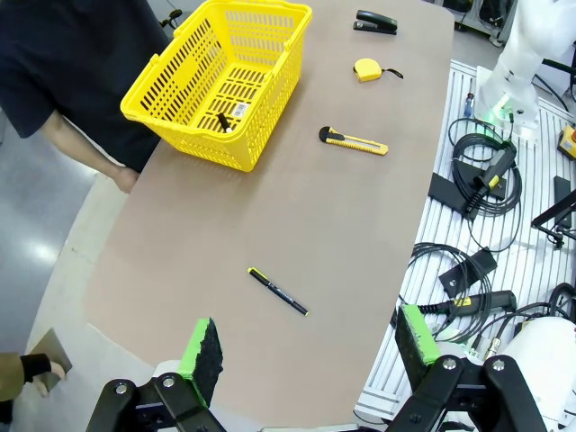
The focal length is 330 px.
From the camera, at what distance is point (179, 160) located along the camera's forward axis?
2.250 ft

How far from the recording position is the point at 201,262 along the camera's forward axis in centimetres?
60.6

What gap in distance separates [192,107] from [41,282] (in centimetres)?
172.3

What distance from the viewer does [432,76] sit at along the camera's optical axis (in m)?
0.70

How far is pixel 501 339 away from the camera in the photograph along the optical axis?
59.9 cm

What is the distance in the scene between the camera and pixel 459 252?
2.176 ft

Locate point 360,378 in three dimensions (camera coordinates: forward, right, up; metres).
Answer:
(0.505, 0.128, -0.276)

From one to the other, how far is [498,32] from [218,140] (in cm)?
238.8

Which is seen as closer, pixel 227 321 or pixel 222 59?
pixel 227 321

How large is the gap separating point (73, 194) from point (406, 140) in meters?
1.97

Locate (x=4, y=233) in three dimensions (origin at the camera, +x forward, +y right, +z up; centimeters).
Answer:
(178.0, -210.6, -11.7)

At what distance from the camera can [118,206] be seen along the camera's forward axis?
1.69 m

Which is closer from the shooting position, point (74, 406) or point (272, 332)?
point (272, 332)

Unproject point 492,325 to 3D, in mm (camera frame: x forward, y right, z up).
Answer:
(597, 460, -240)

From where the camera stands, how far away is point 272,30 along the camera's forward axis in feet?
2.06

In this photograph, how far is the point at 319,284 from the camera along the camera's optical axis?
568 mm

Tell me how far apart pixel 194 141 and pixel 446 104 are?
718 millimetres

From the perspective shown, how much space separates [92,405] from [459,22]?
346.3 cm

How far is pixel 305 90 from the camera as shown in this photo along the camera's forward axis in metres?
0.71

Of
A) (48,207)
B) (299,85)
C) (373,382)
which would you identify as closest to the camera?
(373,382)

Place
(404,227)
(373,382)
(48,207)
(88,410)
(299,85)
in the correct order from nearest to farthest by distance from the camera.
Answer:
(404,227)
(373,382)
(299,85)
(88,410)
(48,207)

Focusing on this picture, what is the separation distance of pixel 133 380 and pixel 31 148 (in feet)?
6.57

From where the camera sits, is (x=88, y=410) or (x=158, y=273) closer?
(x=158, y=273)
